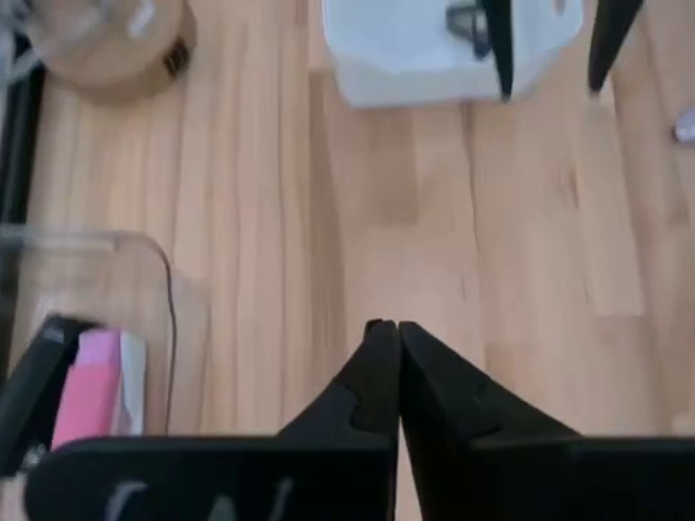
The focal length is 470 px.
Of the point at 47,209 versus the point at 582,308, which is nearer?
the point at 582,308

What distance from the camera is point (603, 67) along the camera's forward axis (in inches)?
8.17

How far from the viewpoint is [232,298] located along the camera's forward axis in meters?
0.39

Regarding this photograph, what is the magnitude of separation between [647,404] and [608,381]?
34 mm

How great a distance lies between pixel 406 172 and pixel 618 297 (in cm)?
20.5

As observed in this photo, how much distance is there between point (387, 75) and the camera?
1.230 ft

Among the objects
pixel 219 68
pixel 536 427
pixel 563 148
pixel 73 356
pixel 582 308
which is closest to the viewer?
pixel 536 427

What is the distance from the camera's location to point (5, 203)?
0.40 metres

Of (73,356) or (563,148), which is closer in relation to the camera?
(73,356)

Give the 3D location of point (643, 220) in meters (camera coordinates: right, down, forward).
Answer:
(0.253, -0.034, 0.393)

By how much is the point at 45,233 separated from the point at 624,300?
49.4 cm

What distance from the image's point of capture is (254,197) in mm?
408

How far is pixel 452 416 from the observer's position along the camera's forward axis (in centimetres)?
6.5

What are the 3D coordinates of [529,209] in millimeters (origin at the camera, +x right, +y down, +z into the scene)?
(156, -44, 398)

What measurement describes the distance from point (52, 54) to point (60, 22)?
0.03 meters

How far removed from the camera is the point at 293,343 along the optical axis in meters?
0.38

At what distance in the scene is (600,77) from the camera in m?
0.21
